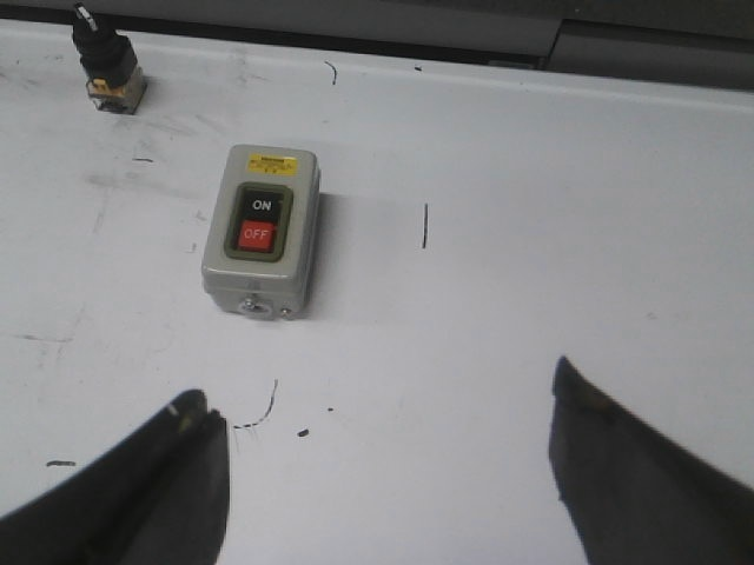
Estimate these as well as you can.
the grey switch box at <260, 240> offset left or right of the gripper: left 6.8 cm
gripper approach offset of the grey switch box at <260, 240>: 21.4 cm
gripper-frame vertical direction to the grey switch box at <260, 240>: down
